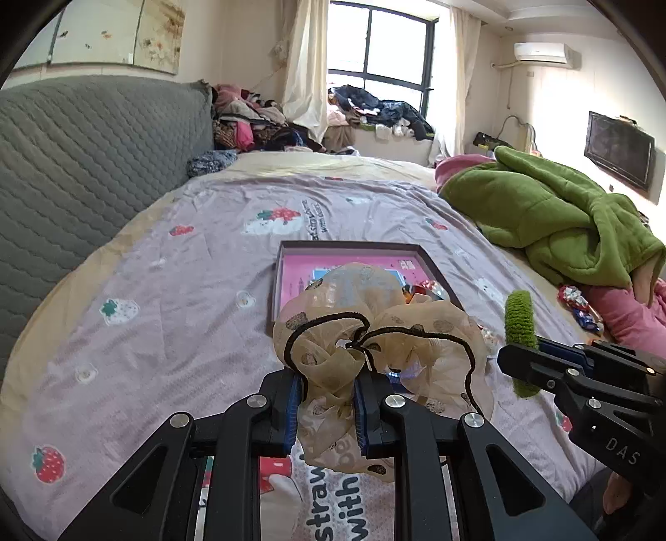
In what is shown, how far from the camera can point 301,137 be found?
2039 millimetres

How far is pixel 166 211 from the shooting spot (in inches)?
25.69

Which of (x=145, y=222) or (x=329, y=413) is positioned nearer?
(x=329, y=413)

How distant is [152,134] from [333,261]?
3.224 feet

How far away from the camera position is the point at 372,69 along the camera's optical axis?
8.139 feet

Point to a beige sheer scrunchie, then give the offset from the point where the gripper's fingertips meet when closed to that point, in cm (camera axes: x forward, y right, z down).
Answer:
[374, 333], offset (-3.6, 1.7, -1.7)

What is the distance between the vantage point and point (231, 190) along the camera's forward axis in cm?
78.6

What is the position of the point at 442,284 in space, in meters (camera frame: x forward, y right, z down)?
(0.450, 0.212, -0.002)

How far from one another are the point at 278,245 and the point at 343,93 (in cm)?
292.3

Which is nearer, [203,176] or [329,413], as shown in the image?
[329,413]

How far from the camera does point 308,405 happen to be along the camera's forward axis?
94mm

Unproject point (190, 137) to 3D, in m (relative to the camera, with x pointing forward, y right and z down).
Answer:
(1.089, -0.758, -0.812)

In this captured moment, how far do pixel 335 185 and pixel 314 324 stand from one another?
0.90 meters

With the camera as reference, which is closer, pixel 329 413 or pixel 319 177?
pixel 329 413

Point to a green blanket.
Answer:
(562,225)

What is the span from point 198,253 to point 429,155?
10.032 ft

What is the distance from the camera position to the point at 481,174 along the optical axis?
0.73 m

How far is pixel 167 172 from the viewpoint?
2.961 ft

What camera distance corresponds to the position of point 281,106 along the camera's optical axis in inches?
79.20

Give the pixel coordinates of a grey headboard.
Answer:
(83,167)
